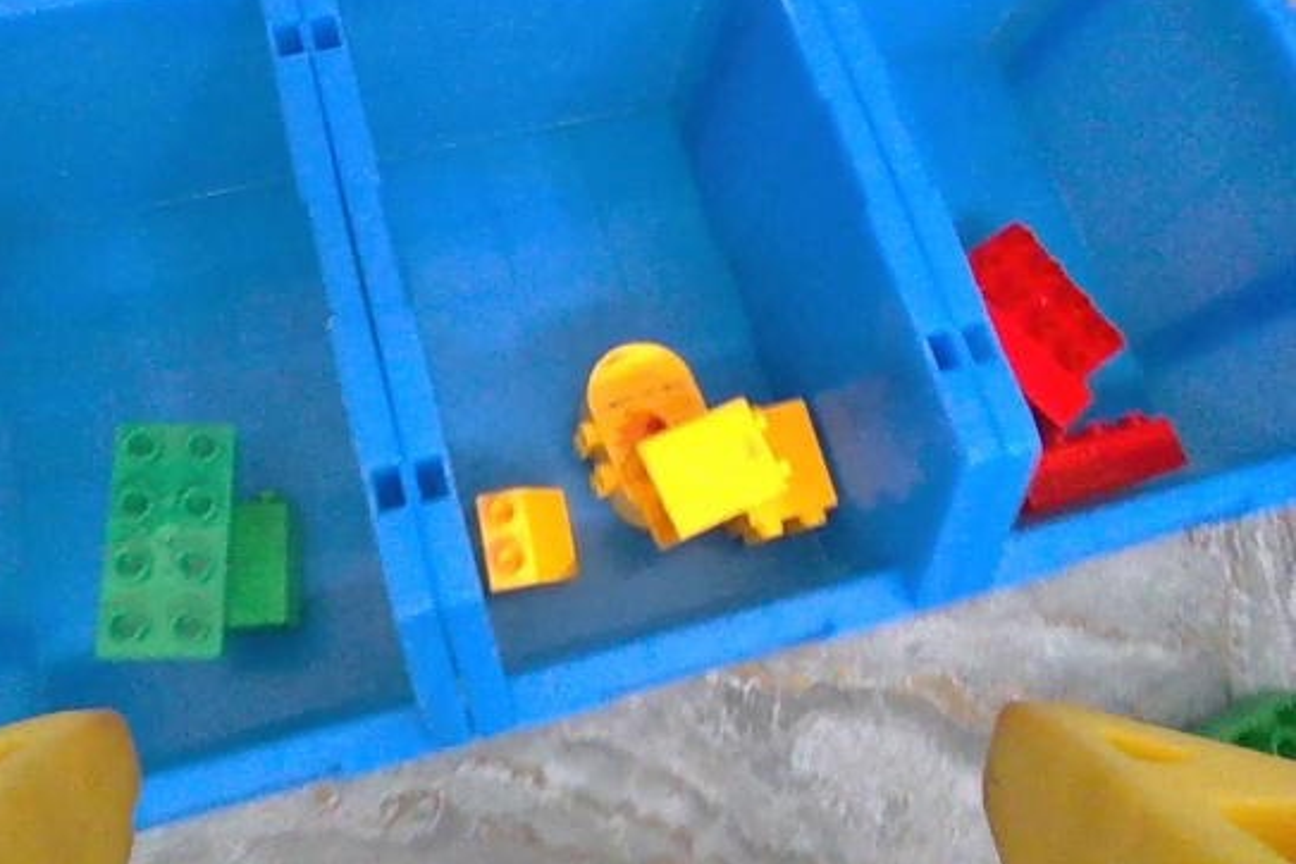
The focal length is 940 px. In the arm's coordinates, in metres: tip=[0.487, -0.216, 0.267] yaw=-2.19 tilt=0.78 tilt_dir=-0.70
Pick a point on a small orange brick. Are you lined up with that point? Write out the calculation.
Small orange brick: pixel (526, 538)
Going straight down, the gripper lands at: (503, 743)
Gap right in the picture ~ 0.006 m
Gap up in the picture ~ 0.066 m
Picture right, in the arm's axes = (cos(yaw), sin(yaw)) = (cos(-2.19), sin(-2.19)) = (-0.580, -0.814)
Picture up, in the arm's axes = (-sin(yaw), cos(yaw)) = (0.814, -0.580)
Move = gap right * picture right + gap up * picture up = 0.006 * (-0.580, -0.814) + 0.066 * (0.814, -0.580) = (0.050, -0.043) m
Goal = tip + move = (0.487, -0.216) + (0.050, -0.043) = (0.537, -0.259) m
Length of the move = sqrt(0.050**2 + (-0.043)**2) = 0.066 m
Lined up (within 0.02 m)? 0.066 >= 0.02, so no
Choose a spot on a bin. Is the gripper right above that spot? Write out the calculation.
Bin: pixel (306, 753)
Going straight down, the gripper lands at: (503, 743)
Gap right in the picture ~ -0.058 m
Gap up in the picture ~ -0.002 m
Picture right, in the arm's axes = (cos(yaw), sin(yaw)) = (cos(-2.19), sin(-2.19)) = (-0.580, -0.814)
Picture up, in the arm's axes = (-sin(yaw), cos(yaw)) = (0.814, -0.580)
Move = gap right * picture right + gap up * picture up = -0.058 * (-0.580, -0.814) + (-0.002) * (0.814, -0.580) = (0.032, 0.048) m
Goal = tip + move = (0.487, -0.216) + (0.032, 0.048) = (0.519, -0.168) m
Length of the move = sqrt(0.032**2 + 0.048**2) = 0.058 m
Lined up (within 0.02 m)? 0.058 >= 0.02, so no
